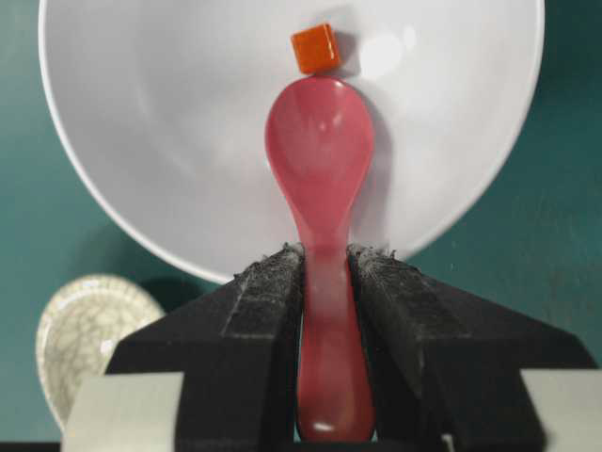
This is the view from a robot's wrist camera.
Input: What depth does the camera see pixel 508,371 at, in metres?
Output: Close to 0.080 m.
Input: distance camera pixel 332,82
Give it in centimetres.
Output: Roughly 21.1 cm from the viewpoint.
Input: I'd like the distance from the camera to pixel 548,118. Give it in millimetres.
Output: I'd say 236 mm.
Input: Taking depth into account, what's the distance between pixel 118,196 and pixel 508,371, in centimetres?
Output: 15.6 cm
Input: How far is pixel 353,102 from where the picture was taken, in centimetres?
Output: 20.7 cm, roughly.
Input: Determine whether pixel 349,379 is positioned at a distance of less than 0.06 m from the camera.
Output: no
